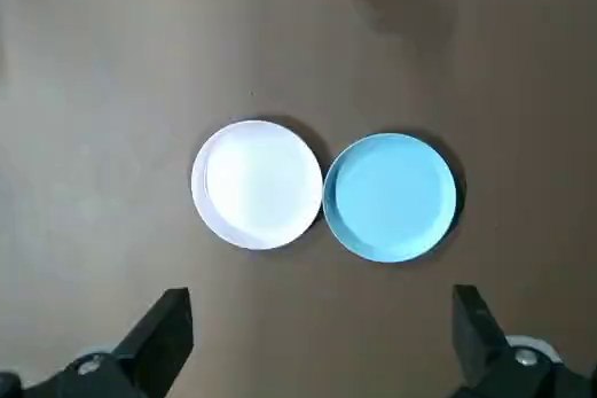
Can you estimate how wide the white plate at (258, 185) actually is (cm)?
About 18.5 centimeters.

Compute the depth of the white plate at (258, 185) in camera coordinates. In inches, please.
24.8 inches or so.

